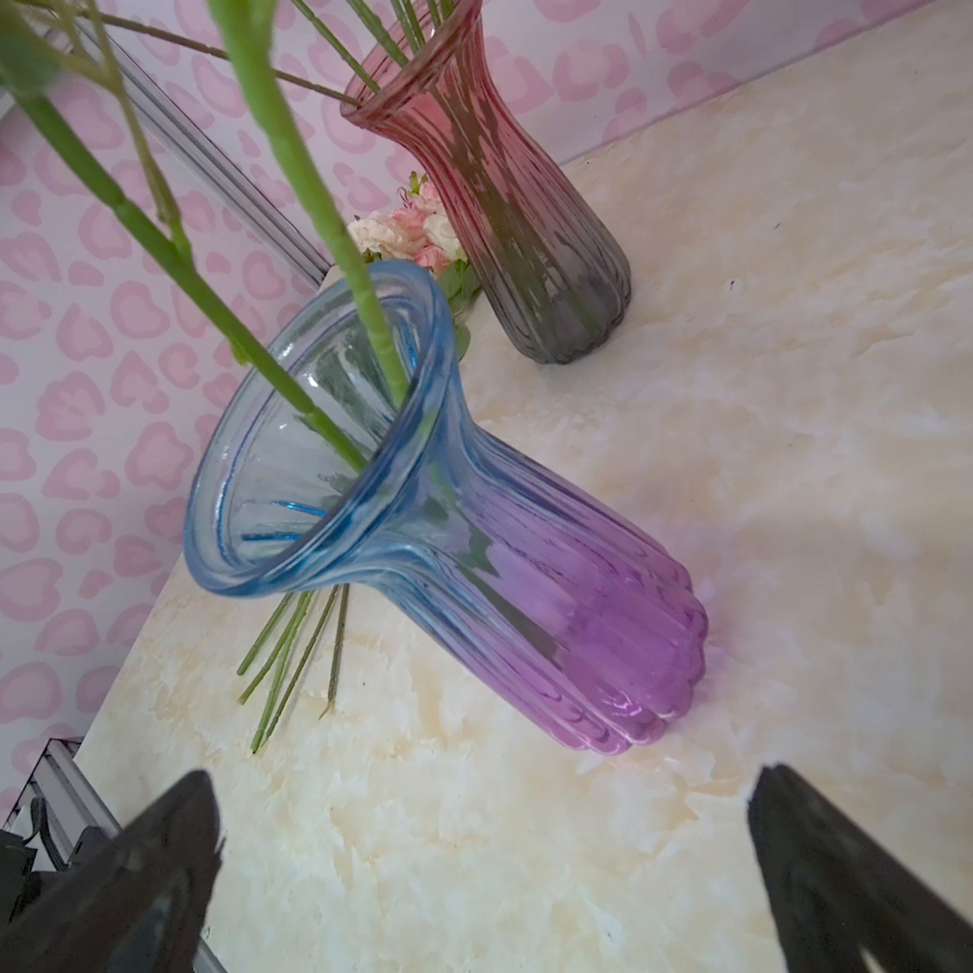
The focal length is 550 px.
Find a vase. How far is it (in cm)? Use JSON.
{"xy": [538, 585], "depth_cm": 18.7}
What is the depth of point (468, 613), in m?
0.180
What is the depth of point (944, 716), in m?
0.208
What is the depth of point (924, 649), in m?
0.220
